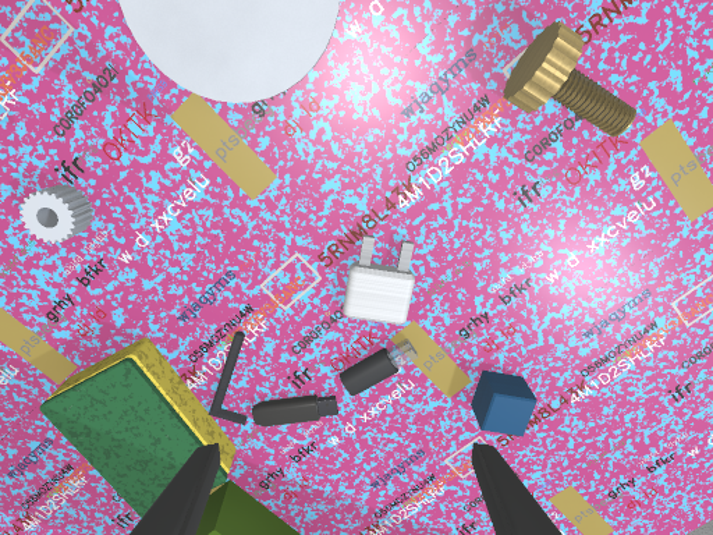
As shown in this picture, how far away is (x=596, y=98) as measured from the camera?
21.8cm

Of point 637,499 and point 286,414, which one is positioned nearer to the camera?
point 286,414

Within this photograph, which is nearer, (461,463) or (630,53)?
(630,53)

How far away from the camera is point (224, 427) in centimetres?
30.9

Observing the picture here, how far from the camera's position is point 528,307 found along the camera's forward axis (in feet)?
0.930

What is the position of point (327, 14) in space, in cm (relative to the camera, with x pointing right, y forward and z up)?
(-1.4, 22.4, 12.1)

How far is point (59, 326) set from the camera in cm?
28.2

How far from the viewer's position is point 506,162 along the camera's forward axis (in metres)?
0.254

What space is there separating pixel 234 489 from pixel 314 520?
0.063 m

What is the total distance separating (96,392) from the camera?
263 millimetres

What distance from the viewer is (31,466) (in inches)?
12.49

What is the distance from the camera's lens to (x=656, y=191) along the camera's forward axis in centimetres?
26.1

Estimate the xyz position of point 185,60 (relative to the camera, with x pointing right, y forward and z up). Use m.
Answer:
(-0.084, 0.230, 0.101)

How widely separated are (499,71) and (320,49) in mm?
90

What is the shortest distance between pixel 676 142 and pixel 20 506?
1.563 feet

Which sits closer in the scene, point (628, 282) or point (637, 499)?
point (628, 282)
